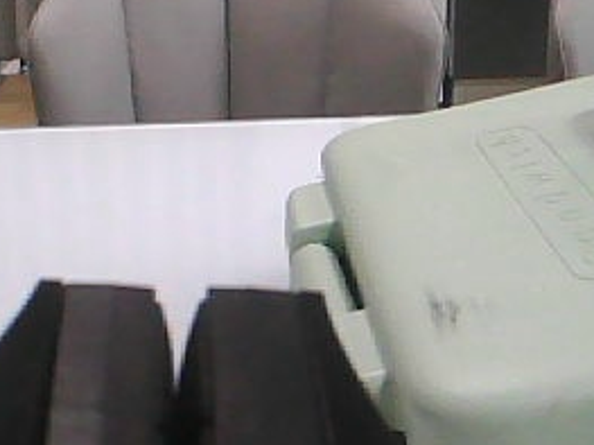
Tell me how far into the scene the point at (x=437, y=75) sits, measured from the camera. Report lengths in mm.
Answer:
1300
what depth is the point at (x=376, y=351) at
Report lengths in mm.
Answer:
394
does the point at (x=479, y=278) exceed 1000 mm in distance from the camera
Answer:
nope
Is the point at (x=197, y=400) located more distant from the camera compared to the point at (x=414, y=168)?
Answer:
nope
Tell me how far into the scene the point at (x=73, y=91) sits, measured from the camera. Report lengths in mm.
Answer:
1288
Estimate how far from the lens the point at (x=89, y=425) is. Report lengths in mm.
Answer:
90
